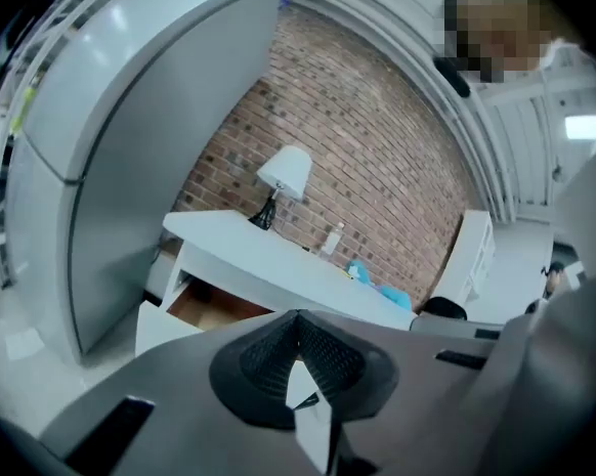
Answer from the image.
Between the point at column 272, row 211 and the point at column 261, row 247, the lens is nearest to the point at column 261, row 247.
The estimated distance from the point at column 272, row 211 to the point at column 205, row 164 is 41.7cm.
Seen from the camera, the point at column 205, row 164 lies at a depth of 63.6cm.
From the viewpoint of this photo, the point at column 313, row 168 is 75.9cm away.
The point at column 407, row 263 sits 104.1cm from the camera.
